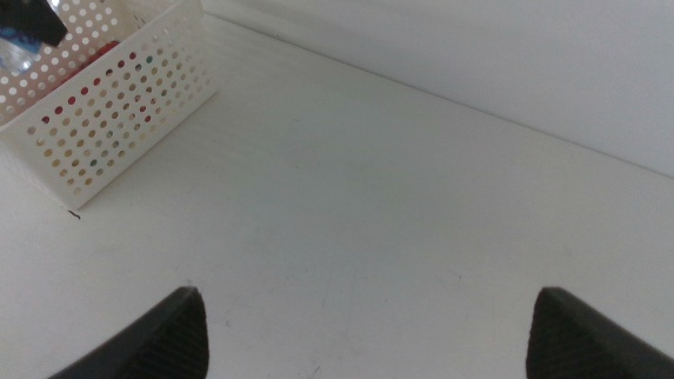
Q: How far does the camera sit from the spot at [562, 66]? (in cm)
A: That's 54.9 cm.
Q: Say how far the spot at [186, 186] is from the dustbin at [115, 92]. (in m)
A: I get 0.122 m.
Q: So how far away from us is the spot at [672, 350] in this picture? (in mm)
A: Approximately 451 mm.
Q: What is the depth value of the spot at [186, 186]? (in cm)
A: Roughly 59.5 cm.
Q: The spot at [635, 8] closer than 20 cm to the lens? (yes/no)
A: No
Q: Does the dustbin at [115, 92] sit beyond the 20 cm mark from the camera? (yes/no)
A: Yes
